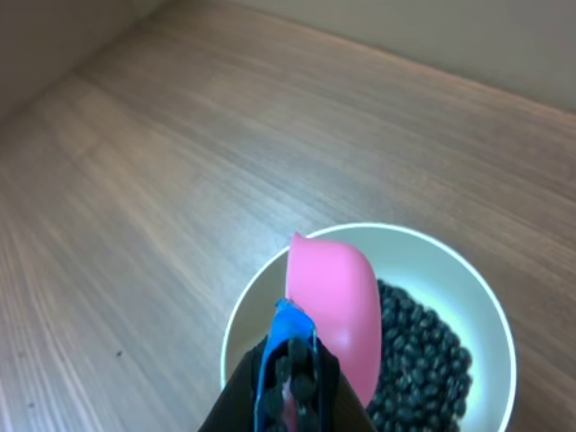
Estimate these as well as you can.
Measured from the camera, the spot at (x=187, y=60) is 67.5 cm away.
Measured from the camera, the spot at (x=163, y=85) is 65.5 cm away.
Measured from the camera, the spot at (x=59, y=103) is 72.1 cm away.
